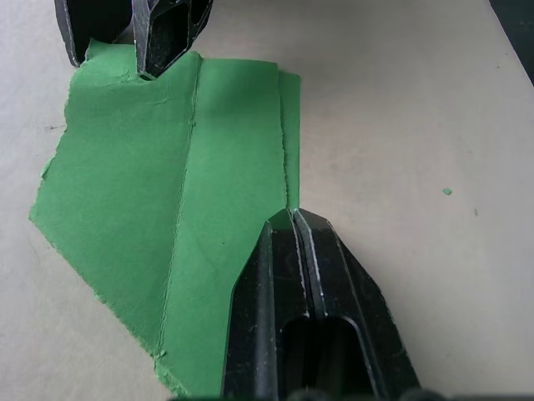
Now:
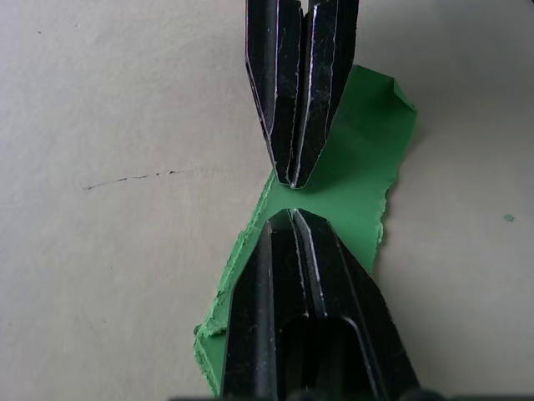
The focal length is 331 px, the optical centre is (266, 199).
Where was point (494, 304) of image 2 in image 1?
[420, 265]
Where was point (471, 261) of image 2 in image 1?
[405, 225]
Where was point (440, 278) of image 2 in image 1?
[373, 237]
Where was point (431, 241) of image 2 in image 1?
[369, 204]
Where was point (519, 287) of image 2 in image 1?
[446, 252]
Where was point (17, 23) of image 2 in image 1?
out of view
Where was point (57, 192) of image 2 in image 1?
[20, 129]
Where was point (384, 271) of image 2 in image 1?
hidden
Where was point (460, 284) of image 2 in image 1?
[391, 244]
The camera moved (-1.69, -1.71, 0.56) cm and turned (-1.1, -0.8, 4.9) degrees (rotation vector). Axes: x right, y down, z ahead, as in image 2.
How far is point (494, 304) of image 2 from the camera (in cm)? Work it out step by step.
In image 1: (420, 265)
Lens distortion: small
With the camera's turn undone = (420, 265) rotated by (1.1, 0.8, -4.9) degrees = (430, 245)
Shift in x = 430 - 494 = -64 px
Pixels from centre = 430 - 266 = 164 px
Depth = (focal length · move right - pixels from centre · move ahead) / shift = (331 · (-1.69) - 164 · 0.56) / (-64) = (-559.39 - 91.84) / (-64) = -651.23 / (-64) = 10.2 cm
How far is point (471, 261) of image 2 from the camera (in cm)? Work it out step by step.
In image 1: (405, 225)
Lens distortion: small
With the camera's turn undone = (405, 225) rotated by (1.1, 0.8, -4.9) degrees = (412, 207)
Shift in x = 412 - 471 = -59 px
Pixels from centre = 412 - 266 = 146 px
Depth = (focal length · move right - pixels from centre · move ahead) / shift = (331 · (-1.69) - 146 · 0.56) / (-59) = (-559.39 - 81.76) / (-59) = -641.15 / (-59) = 10.9 cm
